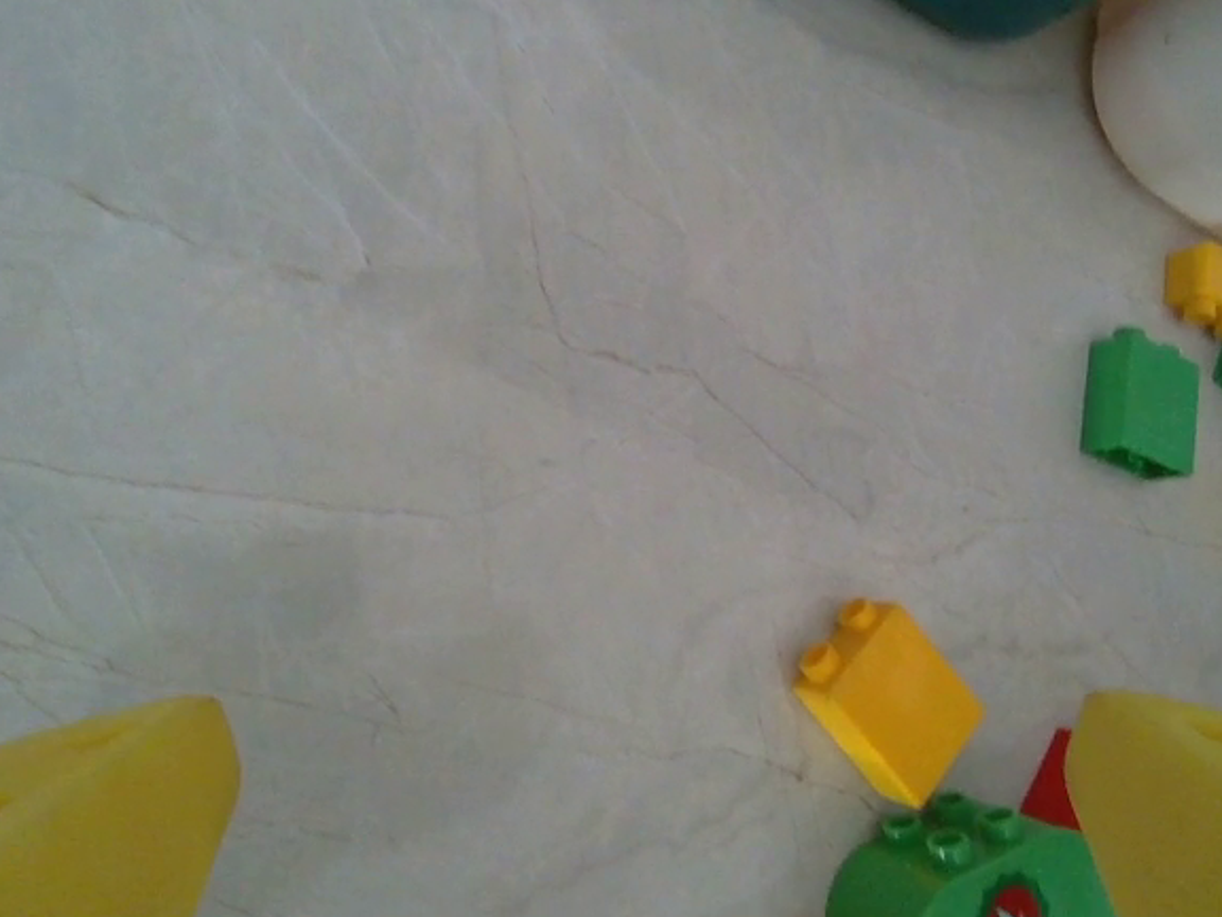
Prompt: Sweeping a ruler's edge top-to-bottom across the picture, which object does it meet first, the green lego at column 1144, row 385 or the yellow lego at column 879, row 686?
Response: the green lego

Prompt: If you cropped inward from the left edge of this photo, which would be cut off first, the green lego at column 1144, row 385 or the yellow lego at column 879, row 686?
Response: the yellow lego

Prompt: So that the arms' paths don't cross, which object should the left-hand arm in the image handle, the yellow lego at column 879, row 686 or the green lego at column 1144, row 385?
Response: the yellow lego

